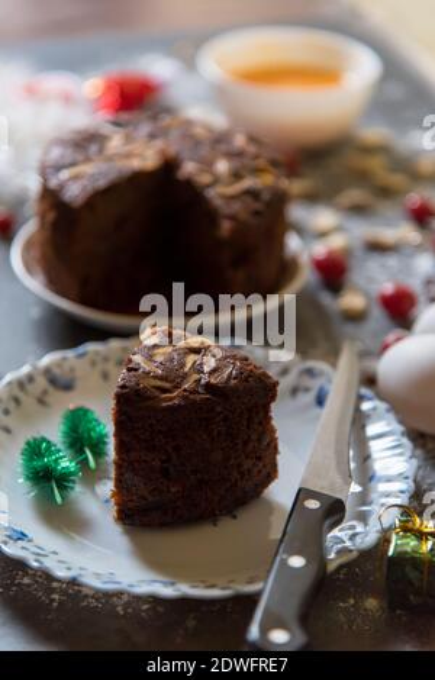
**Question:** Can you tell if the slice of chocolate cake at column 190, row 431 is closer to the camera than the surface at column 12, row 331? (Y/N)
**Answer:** Y.

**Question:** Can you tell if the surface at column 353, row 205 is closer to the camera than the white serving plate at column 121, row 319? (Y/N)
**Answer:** N.

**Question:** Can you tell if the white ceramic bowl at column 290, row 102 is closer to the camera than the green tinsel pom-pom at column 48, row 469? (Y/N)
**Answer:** N.

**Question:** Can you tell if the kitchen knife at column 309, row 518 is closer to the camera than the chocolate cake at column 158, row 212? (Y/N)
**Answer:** Y.

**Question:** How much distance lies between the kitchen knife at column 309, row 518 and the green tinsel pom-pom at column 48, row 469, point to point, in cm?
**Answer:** It's about 13.5 cm.

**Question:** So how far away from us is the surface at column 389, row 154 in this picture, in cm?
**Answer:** Maybe 127.8 cm.

